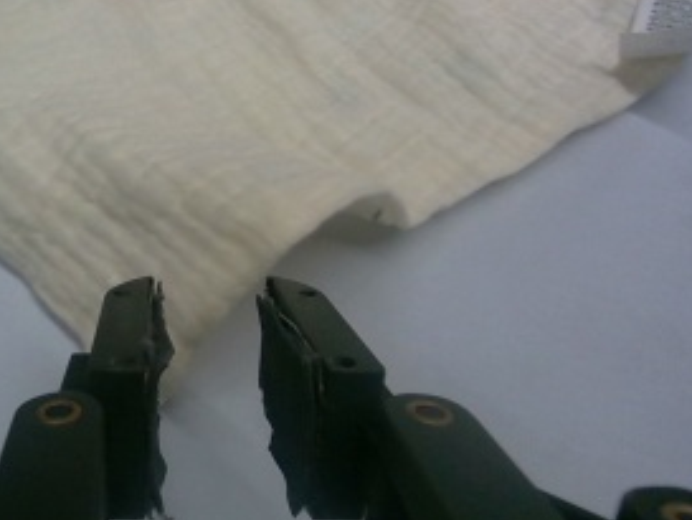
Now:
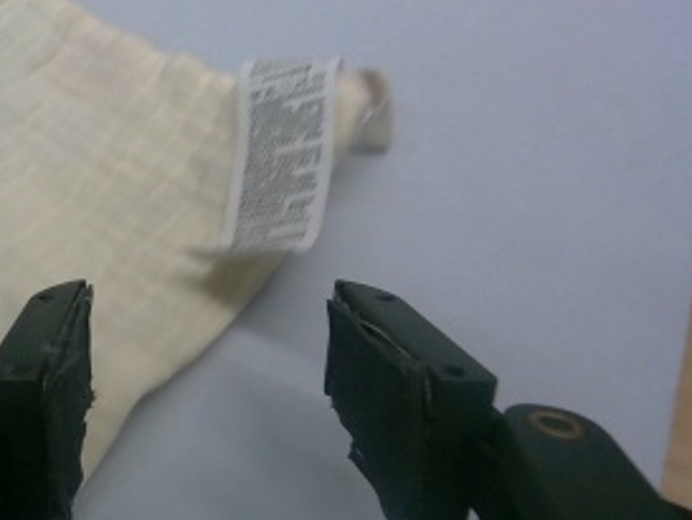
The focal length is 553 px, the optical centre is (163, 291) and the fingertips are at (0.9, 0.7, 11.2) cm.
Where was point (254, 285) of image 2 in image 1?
[652, 83]
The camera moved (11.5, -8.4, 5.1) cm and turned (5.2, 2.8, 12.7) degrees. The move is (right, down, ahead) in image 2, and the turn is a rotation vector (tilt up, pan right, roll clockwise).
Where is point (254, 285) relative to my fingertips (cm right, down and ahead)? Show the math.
Same point in image 1: (652, 83)
Lens distortion: small
With the camera's turn undone = (652, 83) rotated by (-5.2, -2.8, -12.7) degrees = (542, 54)
Disparity in x = 542 - 254 = 288 px
Pixels from centre = 542 - 163 = 379 px
Depth = (focal length · move right - pixels from centre · move ahead) / disparity = (553 · 11.5 - 379 · 5.1) / 288 = (6359.5 - 1932.9) / 288 = 4426.6 / 288 = 15.4 cm
Right of the camera = (x - centre x) · depth / focal length = (254 - 163) · 15.4 / 553 = 2.5 cm
Down from the camera = (y - centre y) · depth / focal length = (285 - 291) · 15.4 / 553 = -0.2 cm
Offset = (right, down, depth) - fingertips = (2.5, -0.2, 15.4) - (0.9, 0.7, 11.2) = (1.6, -0.9, 4.2) cm
Between the fingers? no
